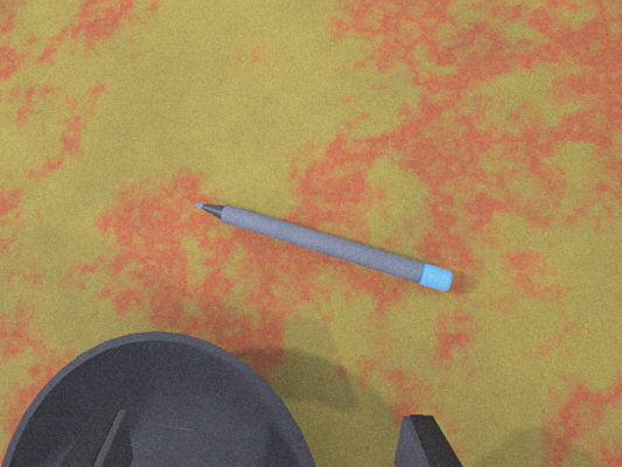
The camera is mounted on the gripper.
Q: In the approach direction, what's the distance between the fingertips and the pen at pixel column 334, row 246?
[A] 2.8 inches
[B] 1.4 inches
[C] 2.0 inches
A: [C] 2.0 inches
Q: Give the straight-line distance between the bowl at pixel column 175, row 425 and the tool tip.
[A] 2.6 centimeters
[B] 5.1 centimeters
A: [B] 5.1 centimeters
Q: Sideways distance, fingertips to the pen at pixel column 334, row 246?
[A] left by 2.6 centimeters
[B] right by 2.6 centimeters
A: [B] right by 2.6 centimeters
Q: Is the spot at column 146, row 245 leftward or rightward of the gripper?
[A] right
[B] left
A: [B] left
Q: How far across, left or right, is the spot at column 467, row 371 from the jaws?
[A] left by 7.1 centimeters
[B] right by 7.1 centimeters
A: [B] right by 7.1 centimeters
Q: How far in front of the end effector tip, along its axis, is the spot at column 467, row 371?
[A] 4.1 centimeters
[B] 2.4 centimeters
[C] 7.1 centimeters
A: [B] 2.4 centimeters
